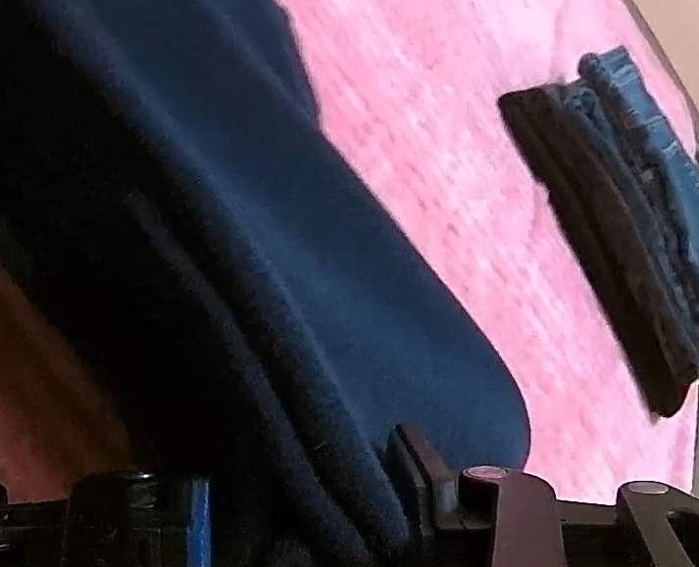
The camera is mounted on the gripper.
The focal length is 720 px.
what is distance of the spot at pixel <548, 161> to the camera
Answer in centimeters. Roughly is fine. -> Approx. 64 centimeters.
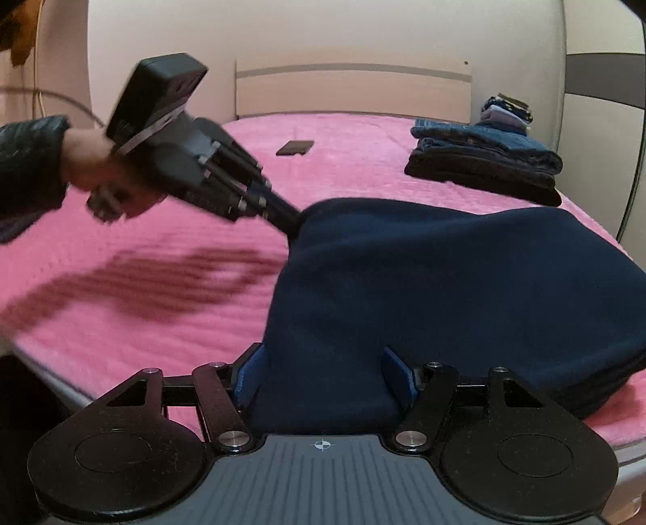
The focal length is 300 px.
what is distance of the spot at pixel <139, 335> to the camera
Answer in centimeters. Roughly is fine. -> Approx. 23 centimeters.
